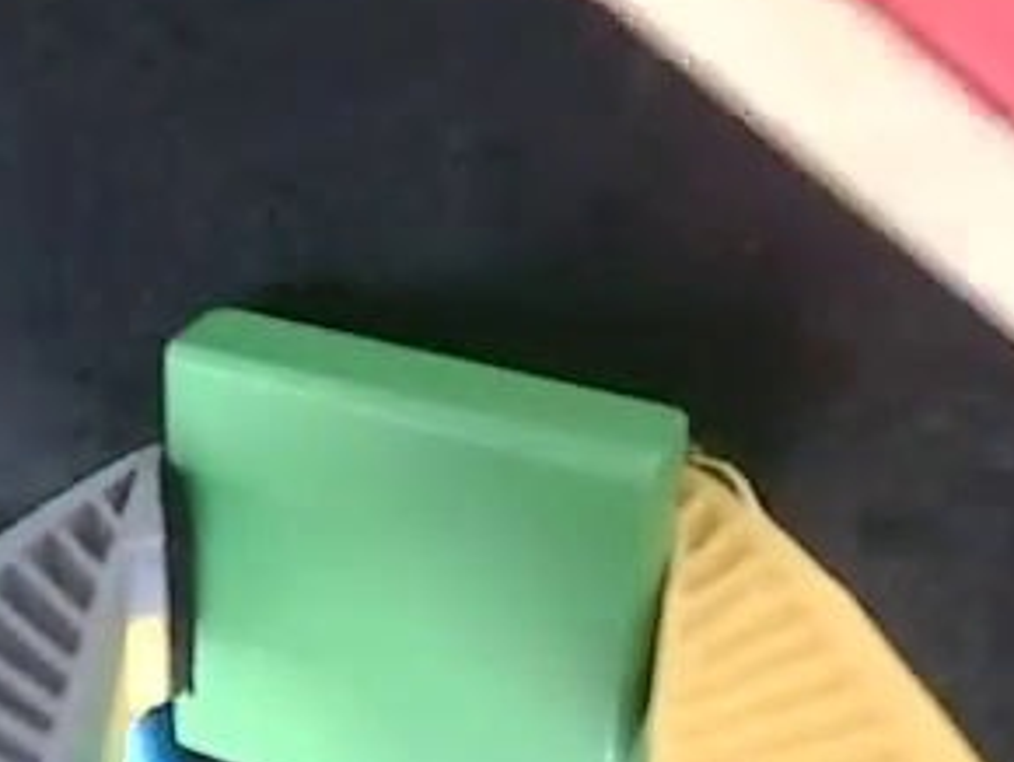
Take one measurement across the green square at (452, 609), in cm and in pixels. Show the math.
Real size ≈ 3.3 cm
Opposite edges: (185, 550), (649, 654)
Size in the image = √((649 - 185)² + (654 - 550)²) = 476 px
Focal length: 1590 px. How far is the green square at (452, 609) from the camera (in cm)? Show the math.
Distance from the camera = focal length × real size / size in the image = 1590 × 3.3 / 476 = 11.0 cm
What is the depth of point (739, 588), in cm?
10.4
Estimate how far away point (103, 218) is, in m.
0.109
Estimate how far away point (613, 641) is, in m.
0.105
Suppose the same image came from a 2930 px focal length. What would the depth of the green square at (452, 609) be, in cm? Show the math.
Distance from the camera = focal length × real size / size in the image = 2930 × 3.3 / 476 = 20.3 cm
